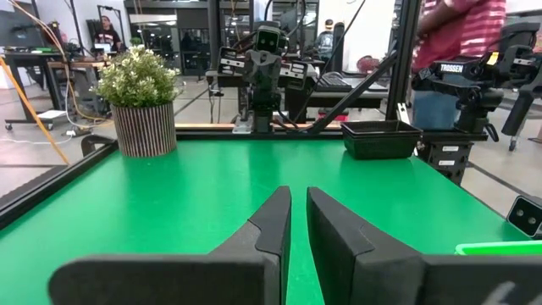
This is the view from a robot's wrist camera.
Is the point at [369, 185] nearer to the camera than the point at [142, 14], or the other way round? The point at [369, 185].
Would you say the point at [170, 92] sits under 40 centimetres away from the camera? No.
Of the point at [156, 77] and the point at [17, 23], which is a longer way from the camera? The point at [17, 23].
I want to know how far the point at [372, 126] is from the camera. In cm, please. 70.1 centimetres.
